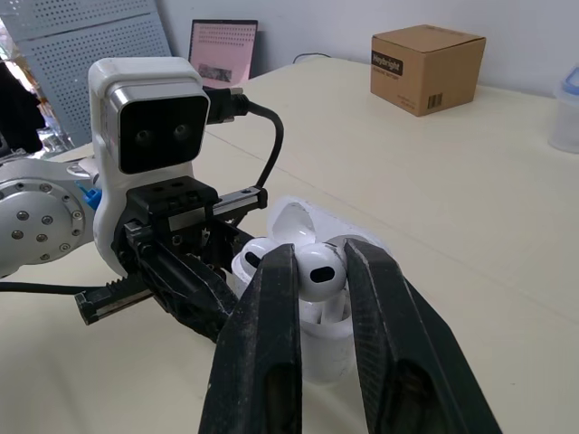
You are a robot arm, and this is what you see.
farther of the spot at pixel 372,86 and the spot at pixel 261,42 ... The spot at pixel 261,42
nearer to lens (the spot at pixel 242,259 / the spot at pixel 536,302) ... The spot at pixel 242,259
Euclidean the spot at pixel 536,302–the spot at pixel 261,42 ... 40.5 in
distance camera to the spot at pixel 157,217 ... 6.4 in
